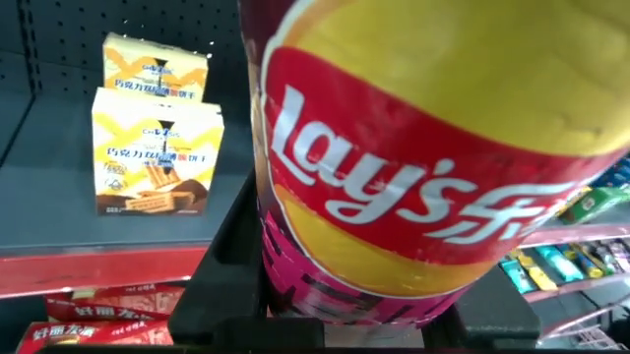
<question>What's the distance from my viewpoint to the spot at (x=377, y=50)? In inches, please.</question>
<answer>1.5 inches.</answer>
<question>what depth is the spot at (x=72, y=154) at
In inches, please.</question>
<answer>16.5 inches.</answer>
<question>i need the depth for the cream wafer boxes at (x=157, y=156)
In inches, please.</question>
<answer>13.1 inches.</answer>
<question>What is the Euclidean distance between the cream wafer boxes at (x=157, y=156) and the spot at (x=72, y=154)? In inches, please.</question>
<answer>6.9 inches.</answer>
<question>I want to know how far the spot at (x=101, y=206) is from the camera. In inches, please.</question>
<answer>14.1 inches.</answer>
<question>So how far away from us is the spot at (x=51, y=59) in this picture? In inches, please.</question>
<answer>18.0 inches.</answer>
